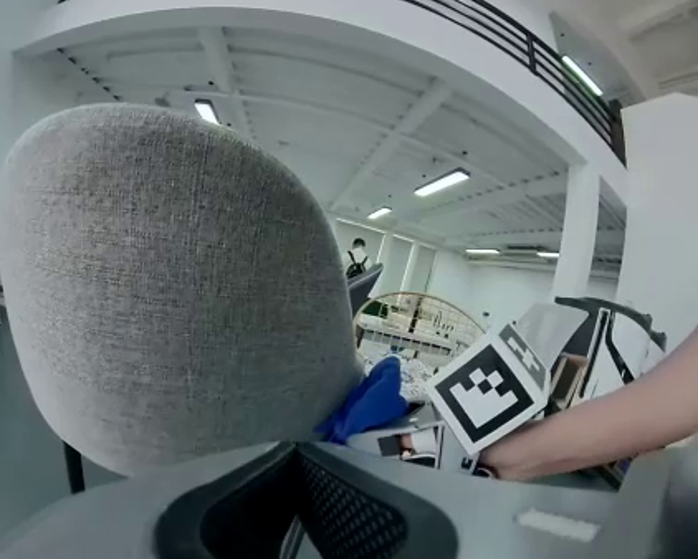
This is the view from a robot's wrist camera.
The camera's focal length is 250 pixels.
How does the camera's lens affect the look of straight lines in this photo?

The wide-angle lens bends them into curves, especially towards the edges.

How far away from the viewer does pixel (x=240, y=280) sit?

11.8 centimeters

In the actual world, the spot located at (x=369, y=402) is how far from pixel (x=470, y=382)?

9.5 centimeters

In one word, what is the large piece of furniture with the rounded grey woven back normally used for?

Sitting

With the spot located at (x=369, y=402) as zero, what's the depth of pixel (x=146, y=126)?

-14.1 centimeters

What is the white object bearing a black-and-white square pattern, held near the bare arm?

A fiducial marker cube

